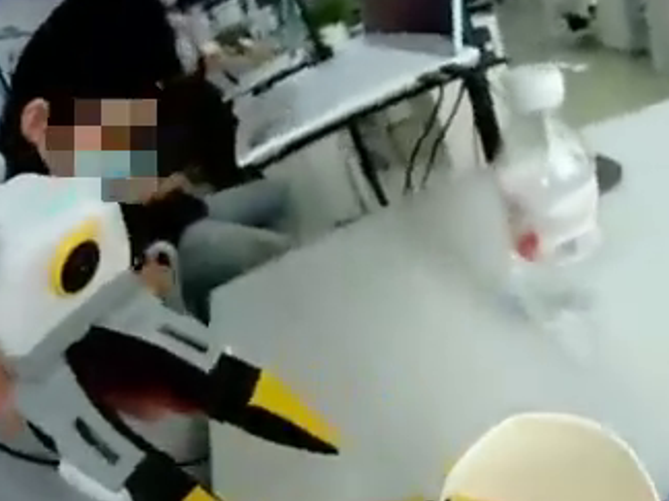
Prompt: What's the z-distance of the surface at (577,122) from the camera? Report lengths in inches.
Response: Around 84 inches.

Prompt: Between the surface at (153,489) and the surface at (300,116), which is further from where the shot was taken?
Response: The surface at (300,116).

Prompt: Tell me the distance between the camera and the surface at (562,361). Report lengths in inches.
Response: Around 10 inches.

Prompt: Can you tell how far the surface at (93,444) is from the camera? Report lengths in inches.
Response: Around 6 inches.

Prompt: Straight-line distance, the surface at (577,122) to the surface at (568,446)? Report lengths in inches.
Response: Around 100 inches.

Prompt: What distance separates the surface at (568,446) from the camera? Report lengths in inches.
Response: Around 4 inches.

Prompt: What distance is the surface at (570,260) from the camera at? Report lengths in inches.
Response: Around 9 inches.

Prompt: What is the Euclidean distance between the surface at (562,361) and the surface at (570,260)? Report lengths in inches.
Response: Around 3 inches.

